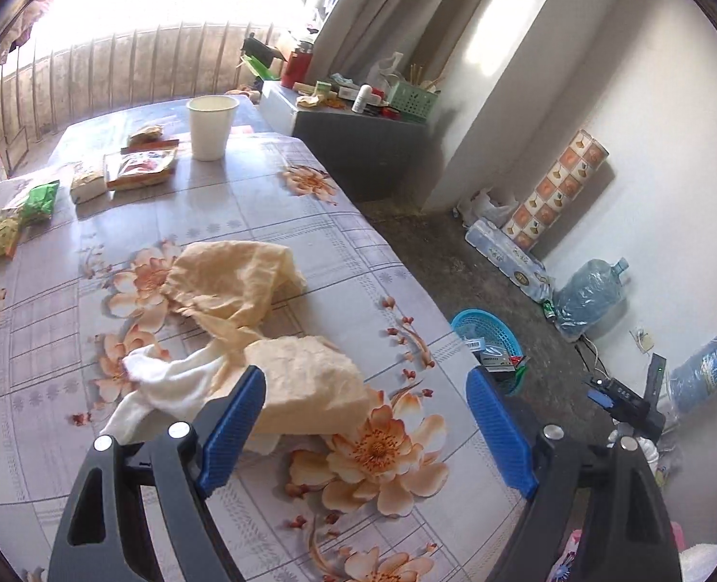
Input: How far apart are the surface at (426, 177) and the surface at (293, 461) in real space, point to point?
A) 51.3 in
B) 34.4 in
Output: A) 51.3 in
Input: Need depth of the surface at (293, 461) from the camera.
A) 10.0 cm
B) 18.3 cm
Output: B) 18.3 cm
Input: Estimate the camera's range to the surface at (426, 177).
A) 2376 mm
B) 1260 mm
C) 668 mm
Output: B) 1260 mm
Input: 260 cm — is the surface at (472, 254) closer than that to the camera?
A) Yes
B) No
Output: A) Yes
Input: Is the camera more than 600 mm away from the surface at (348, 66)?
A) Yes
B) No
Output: A) Yes
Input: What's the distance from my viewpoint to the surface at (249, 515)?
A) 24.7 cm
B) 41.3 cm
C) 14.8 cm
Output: C) 14.8 cm
